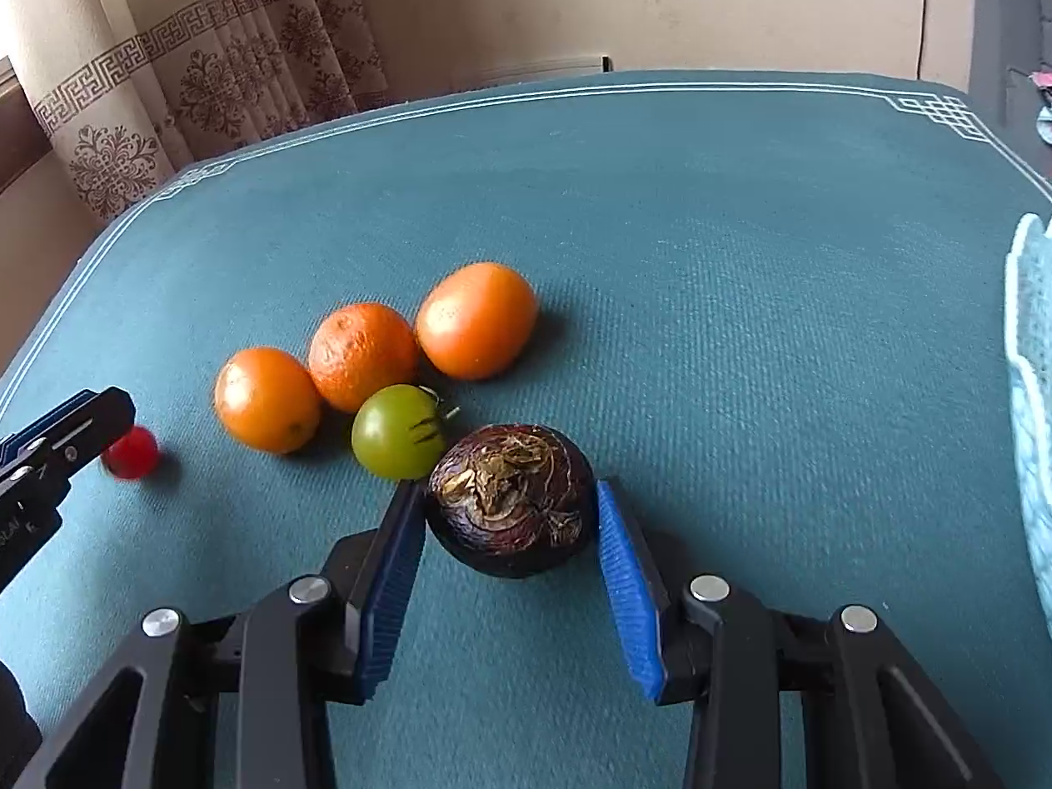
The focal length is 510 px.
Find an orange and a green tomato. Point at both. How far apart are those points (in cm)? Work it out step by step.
Orange: pixel (474, 320), depth ≈ 15.9 cm
Green tomato: pixel (396, 429), depth ≈ 14.5 cm
Offset in the image plane ≈ 3.9 cm
Depth offset = 15.9 - 14.5 = 1.4 cm
Total distance = √(offset in the image plane² + depth offset²) = √(3.9² + 1.4²) = 4.1 cm
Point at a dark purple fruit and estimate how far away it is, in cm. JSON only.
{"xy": [511, 508], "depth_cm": 10.7}
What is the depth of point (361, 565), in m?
0.083
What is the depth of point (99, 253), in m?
0.338
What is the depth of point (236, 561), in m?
0.147
